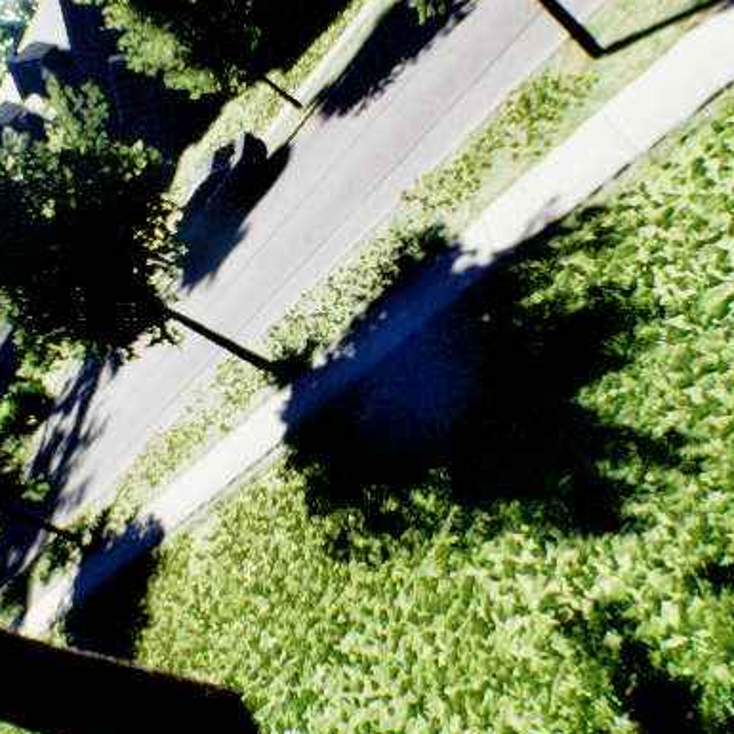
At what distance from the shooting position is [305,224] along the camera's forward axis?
43.6ft

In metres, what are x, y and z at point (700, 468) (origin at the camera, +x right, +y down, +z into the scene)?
(2.05, 0.60, 4.18)

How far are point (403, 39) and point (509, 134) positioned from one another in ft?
25.3

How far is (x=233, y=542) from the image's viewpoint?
8.87 meters

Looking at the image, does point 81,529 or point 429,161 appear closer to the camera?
point 429,161

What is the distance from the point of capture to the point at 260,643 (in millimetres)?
6884

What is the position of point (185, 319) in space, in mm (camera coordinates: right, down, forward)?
(-3135, -842, 10163)

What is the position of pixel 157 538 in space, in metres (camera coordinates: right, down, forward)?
(-3.89, 3.10, 11.22)

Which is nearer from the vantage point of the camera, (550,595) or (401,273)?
(550,595)

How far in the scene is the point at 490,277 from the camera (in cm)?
715

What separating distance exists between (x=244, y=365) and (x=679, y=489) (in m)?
8.86

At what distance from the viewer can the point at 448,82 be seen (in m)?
10.8

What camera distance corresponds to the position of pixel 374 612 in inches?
224

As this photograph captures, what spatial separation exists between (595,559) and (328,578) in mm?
3069

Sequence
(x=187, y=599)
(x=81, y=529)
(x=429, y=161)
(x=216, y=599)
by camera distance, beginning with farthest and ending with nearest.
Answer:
1. (x=81, y=529)
2. (x=429, y=161)
3. (x=187, y=599)
4. (x=216, y=599)

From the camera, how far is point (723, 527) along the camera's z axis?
380 centimetres

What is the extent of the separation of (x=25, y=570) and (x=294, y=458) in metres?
13.8

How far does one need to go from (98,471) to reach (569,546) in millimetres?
15725

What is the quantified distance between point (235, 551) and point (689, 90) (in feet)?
24.8

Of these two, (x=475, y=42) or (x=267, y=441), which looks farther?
(x=475, y=42)

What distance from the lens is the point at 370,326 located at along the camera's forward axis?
8749 millimetres

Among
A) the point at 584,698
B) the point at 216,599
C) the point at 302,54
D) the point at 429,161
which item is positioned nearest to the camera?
the point at 584,698

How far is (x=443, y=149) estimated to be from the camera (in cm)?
981
